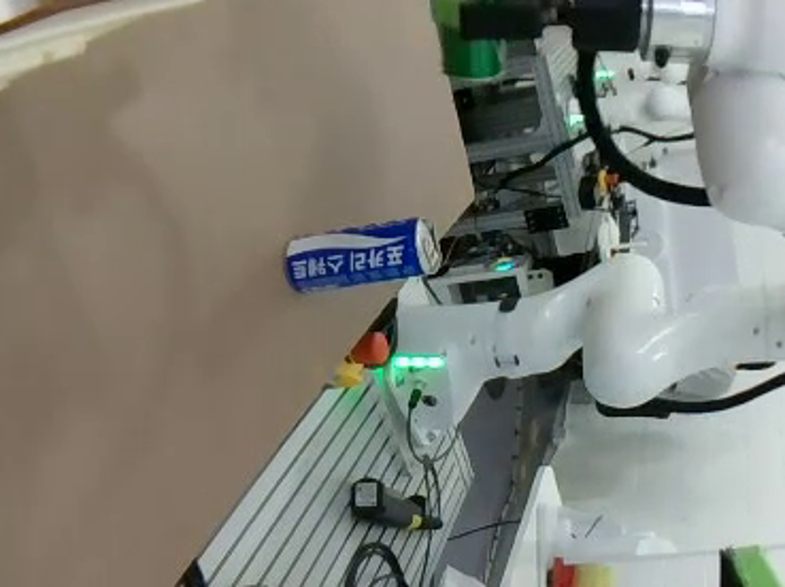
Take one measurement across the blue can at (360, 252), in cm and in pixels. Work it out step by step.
Actual size ≈ 4.9 cm
Opposite edges: (357, 229), (366, 283)
Size in the image = √((366 − 357)² + (283 − 229)²) = 55 px
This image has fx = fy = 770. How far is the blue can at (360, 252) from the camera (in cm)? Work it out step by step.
Distance from the camera = focal length × actual size / size in the image = 770 × 4.9 / 55 = 68.6 cm
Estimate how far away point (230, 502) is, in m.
0.624
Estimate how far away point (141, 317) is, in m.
0.528
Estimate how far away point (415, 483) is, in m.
1.210
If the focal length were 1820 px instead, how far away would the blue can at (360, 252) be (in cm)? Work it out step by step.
Distance from the camera = focal length × actual size / size in the image = 1820 × 4.9 / 55 = 162.1 cm
